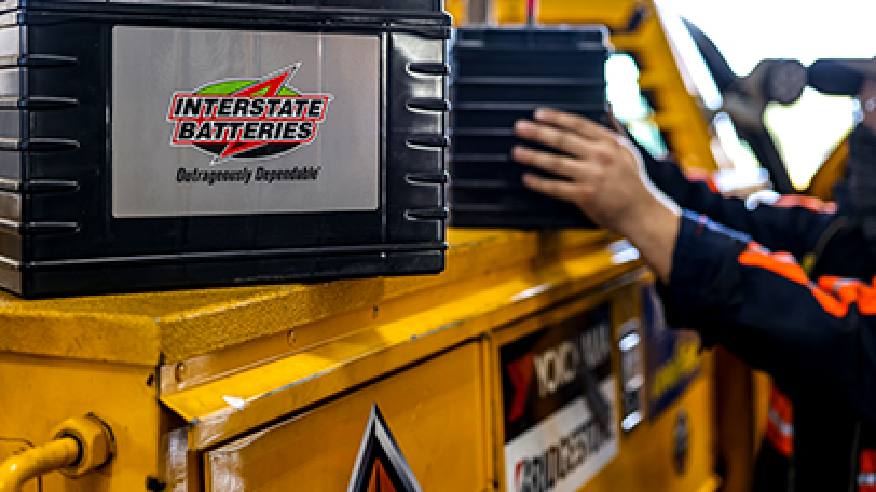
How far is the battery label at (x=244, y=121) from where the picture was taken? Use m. I'd estimate 0.903 m.
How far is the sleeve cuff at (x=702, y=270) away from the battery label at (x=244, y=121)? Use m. That's roughly 0.574 m.
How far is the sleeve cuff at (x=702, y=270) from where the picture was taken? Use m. Close to 1.264 m.
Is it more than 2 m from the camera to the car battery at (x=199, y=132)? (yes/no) No.
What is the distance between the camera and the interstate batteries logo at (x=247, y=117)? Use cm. That's 90.4 cm.
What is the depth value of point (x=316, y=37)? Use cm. It's about 92.1 cm away.
